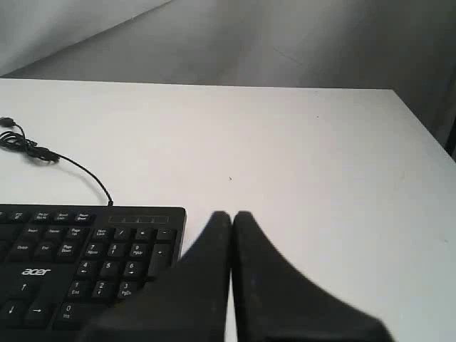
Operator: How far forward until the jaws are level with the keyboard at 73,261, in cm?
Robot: 15.0 cm
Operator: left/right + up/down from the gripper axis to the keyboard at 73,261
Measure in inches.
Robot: 5.1 in to the left / 4.5 in down
